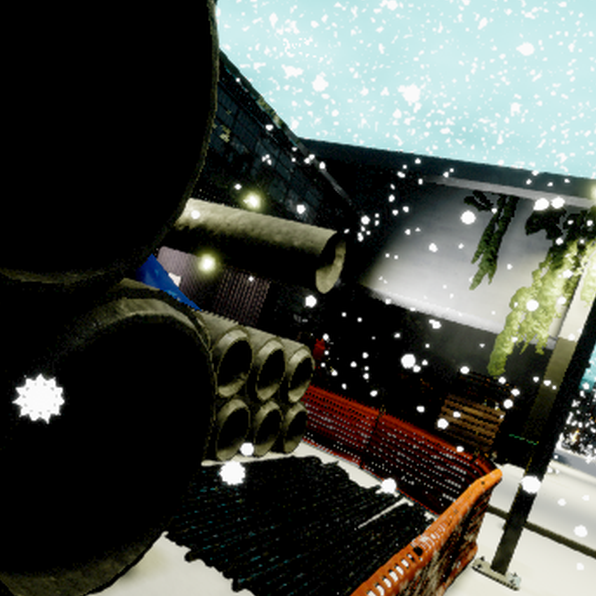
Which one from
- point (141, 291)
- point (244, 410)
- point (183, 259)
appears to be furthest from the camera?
point (183, 259)

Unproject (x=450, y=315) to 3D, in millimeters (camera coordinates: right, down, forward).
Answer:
(6682, 901, 25936)

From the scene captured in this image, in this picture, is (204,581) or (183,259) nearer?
(204,581)

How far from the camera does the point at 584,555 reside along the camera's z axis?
32.4ft

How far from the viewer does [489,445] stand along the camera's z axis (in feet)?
62.9

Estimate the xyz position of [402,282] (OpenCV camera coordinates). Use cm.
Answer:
(436, -56, 2497)

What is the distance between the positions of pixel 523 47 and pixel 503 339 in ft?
57.6

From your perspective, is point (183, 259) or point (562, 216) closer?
point (183, 259)

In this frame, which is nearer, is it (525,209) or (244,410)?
(244,410)

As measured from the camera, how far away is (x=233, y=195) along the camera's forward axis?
16.0 meters

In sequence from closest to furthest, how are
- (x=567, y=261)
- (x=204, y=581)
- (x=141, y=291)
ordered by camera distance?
(x=141, y=291) < (x=204, y=581) < (x=567, y=261)

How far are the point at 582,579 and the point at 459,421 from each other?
1184 centimetres

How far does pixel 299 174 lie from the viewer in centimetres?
1936

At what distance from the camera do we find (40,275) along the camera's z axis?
98.5 inches

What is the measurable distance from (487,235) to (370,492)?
18.0m

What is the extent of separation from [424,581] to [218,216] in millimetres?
8112

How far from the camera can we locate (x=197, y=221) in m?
10.5

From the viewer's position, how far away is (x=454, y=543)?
15.5 feet

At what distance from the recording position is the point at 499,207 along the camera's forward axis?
24003mm

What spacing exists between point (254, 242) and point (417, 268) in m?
16.0

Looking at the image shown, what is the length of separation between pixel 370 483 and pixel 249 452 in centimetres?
471

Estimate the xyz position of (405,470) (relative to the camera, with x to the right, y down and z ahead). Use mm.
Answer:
(1787, 2942, 9434)

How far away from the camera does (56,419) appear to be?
4450 millimetres
